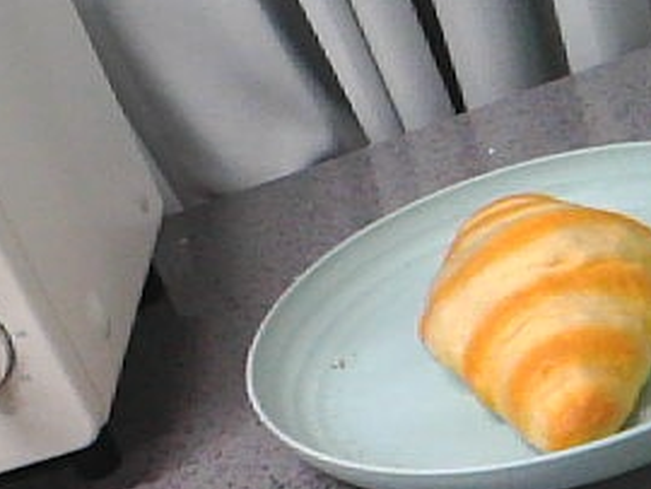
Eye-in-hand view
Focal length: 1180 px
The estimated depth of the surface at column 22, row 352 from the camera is 15.4 inches.
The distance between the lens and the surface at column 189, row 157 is 27.0 inches.
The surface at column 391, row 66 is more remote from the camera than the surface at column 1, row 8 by 7.6 inches.
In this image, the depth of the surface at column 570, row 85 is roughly 24.5 inches.
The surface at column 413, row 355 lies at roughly 17.1 inches from the camera.
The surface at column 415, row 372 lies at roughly 16.7 inches from the camera.
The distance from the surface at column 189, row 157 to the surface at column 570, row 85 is 8.4 inches.
